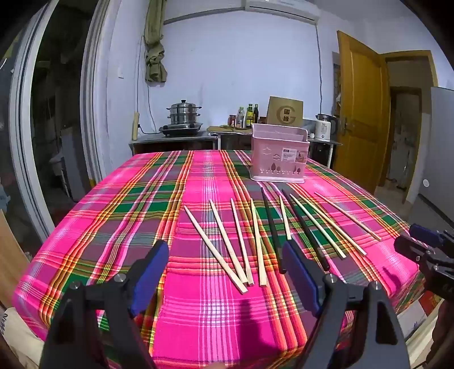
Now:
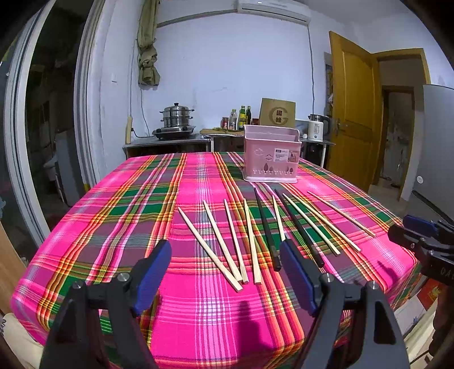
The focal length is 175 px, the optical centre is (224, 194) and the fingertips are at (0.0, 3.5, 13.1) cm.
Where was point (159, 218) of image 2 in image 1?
[165, 217]
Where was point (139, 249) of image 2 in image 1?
[144, 248]
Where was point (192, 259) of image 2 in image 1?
[198, 259]
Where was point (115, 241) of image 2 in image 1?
[120, 239]
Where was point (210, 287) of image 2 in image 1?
[215, 289]
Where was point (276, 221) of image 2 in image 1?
[282, 222]
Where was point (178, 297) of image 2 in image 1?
[182, 298]
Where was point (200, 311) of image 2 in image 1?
[204, 313]
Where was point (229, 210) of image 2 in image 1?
[236, 209]
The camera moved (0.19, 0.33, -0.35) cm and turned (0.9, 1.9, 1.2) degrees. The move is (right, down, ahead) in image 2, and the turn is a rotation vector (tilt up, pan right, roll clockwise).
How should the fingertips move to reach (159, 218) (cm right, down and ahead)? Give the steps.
Same point in image 1: (165, 217)
Lens distortion: small
With the camera's turn undone = (165, 217) rotated by (-0.9, -1.9, -1.2) degrees = (159, 221)
Parallax in y = 221 − 218 = 3 px, too small to triangulate
Depth by eye ≈ 27.6 cm
Right of the camera ≈ -10.8 cm
Down from the camera ≈ 4.0 cm
Offset = (right, down, depth) − fingertips = (-10.8, 4.0, 27.6) − (0.0, 3.5, 13.1) = (-10.8, 0.5, 14.5) cm
Between the fingers? no
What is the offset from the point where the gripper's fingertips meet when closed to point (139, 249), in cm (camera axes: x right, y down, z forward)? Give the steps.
Same point in image 1: (144, 248)
Lens distortion: too large to triangulate
Depth by eye ≈ 20.8 cm
Right of the camera ≈ -11.4 cm
Down from the camera ≈ 7.3 cm
Offset = (right, down, depth) − fingertips = (-11.4, 7.3, 20.8) − (0.0, 3.5, 13.1) = (-11.4, 3.8, 7.7) cm
Between the fingers? no
